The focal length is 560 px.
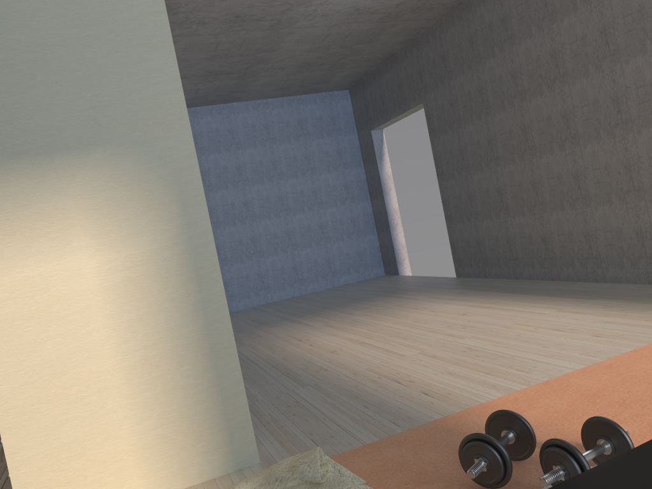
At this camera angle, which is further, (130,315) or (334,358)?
(334,358)

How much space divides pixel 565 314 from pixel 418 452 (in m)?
2.10

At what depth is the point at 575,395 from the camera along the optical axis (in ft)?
7.76

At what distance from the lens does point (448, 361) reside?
3.22 meters

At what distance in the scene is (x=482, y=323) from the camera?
401cm

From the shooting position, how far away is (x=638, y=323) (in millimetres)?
3239

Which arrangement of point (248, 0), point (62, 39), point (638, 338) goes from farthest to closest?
point (248, 0) > point (638, 338) > point (62, 39)

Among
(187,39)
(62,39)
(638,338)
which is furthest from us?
(187,39)

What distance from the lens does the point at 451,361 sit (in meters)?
3.22

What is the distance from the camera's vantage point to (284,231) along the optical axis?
785 centimetres

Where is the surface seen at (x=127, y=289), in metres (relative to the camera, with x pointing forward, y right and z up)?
(2.17, -0.76, -0.17)

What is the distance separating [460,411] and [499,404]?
0.17 metres

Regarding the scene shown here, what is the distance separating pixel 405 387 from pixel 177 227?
1.45 meters

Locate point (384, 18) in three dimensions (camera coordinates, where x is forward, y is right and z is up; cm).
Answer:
(551, 57, 221)

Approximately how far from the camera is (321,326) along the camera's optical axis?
5.13 m

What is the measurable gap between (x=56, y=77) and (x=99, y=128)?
0.76ft

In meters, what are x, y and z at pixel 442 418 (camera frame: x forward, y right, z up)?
(2.40, 0.50, -0.74)

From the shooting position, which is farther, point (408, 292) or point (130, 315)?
point (408, 292)

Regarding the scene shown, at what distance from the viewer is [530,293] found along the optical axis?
15.6 feet

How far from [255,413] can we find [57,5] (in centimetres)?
209

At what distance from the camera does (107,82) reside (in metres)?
2.17

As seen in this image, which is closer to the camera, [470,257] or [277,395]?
[277,395]

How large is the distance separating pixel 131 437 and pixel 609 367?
2.11 m
